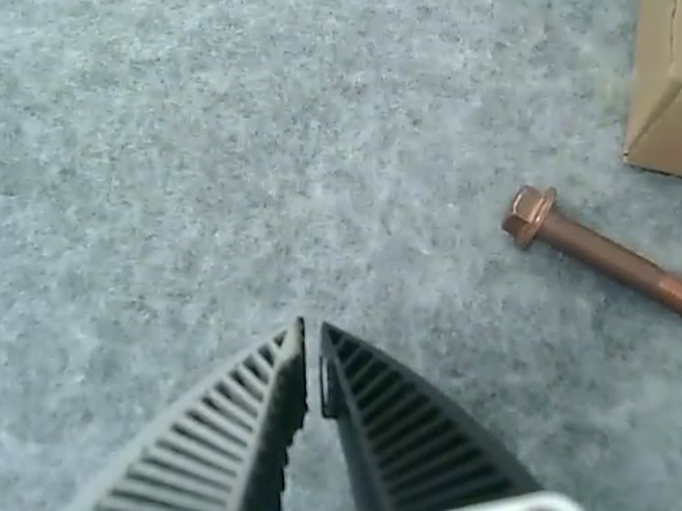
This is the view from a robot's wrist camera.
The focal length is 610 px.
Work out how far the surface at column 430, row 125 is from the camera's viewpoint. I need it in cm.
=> about 18.9 cm
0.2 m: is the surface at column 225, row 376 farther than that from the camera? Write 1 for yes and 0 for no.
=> 0
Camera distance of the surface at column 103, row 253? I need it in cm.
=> about 18.0 cm
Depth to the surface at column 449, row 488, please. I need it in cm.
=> about 8.4 cm
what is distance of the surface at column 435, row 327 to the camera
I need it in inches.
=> about 6.6 in
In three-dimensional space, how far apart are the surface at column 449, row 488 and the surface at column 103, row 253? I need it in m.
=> about 0.131 m
